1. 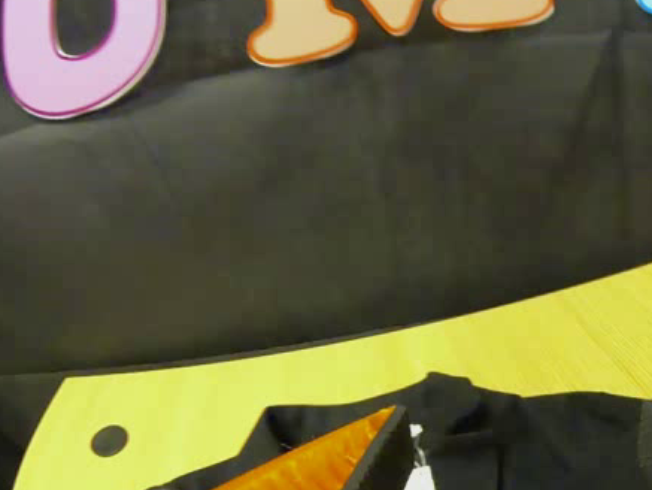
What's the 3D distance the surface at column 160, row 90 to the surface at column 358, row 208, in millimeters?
266
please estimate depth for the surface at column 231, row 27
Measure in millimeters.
441
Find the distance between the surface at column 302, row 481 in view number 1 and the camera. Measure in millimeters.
106
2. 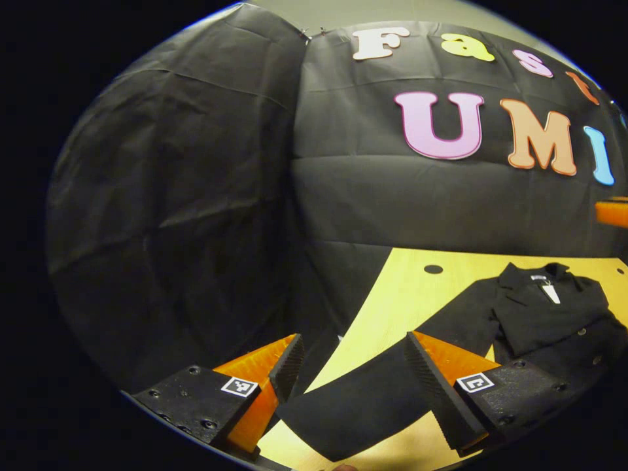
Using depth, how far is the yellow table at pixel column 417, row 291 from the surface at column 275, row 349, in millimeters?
356
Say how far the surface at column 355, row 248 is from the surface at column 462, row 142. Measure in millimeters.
574
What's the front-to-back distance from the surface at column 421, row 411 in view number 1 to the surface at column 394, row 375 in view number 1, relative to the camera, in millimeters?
87
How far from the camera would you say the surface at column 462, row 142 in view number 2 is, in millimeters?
469
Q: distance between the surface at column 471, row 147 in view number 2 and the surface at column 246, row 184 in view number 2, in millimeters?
697
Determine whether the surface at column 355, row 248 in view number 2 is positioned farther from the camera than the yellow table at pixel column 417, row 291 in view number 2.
yes
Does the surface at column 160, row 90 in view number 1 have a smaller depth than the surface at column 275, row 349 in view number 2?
no
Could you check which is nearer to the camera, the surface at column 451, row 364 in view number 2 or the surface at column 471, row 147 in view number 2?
surface at column 451, row 364 in view number 2
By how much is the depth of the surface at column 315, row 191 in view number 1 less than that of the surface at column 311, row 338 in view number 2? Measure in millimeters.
345
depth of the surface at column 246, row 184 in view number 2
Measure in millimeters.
545
